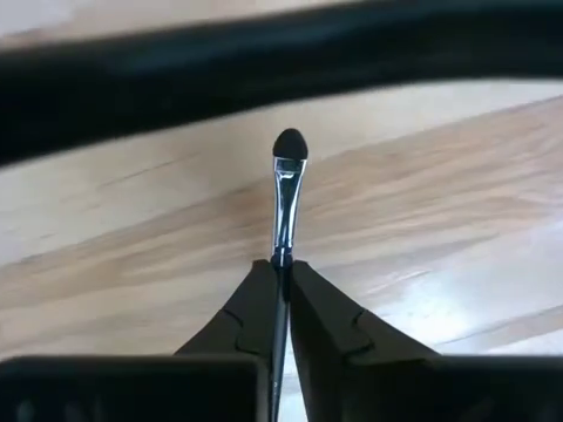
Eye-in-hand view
<question>Okay, the spot at (556, 217) versus the spot at (530, 310): which one's closer to the camera?</question>
<answer>the spot at (556, 217)</answer>
<question>Along the viewing direction, how far away is the spot at (271, 135)? A rough figure will do. Don't use digits.</question>
<answer>one hundred ten millimetres</answer>
<question>Give me the range from the camera to the spot at (387, 216). A rough figure will do. Don't use digits.</question>
<answer>one hundred thirty-two millimetres</answer>
